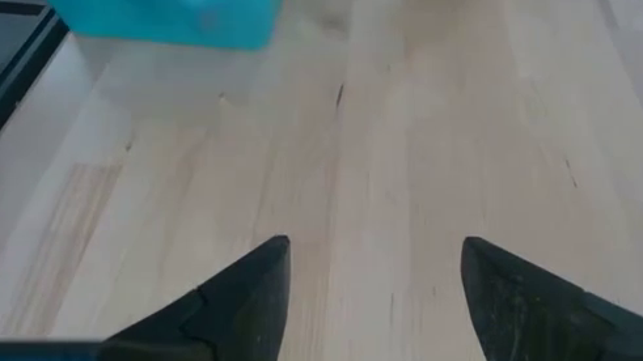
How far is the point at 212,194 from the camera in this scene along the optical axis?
0.890 ft

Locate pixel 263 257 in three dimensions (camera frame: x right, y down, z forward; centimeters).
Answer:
(-1.2, 1.7, 9.3)

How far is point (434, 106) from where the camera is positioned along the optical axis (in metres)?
0.321

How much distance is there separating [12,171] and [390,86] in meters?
0.266

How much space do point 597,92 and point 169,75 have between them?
13.41 inches

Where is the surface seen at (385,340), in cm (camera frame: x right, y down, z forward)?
(3.4, 8.4, 22.0)

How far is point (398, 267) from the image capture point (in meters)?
0.244

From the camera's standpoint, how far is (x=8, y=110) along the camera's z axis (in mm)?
314

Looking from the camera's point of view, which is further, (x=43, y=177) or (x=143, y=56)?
(x=143, y=56)

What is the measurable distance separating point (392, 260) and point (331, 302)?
0.143 ft

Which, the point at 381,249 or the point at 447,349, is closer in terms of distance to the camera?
the point at 447,349

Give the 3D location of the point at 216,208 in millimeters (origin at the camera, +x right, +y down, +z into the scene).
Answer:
(-64, 18, 265)

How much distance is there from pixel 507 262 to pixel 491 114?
0.255 meters

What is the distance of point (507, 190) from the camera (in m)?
0.277

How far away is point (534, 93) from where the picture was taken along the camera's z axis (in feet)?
1.087

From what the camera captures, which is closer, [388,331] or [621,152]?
[388,331]

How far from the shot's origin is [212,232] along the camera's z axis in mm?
256

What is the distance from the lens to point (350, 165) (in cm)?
28.7

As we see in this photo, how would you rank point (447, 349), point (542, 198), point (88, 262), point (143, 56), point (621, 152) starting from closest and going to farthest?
point (447, 349)
point (88, 262)
point (542, 198)
point (621, 152)
point (143, 56)

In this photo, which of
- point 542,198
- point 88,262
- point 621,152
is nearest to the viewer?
point 88,262

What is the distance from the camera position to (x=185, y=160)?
0.939 ft

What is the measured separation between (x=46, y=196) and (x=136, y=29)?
0.155 m

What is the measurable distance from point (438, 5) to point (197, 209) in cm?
29.3
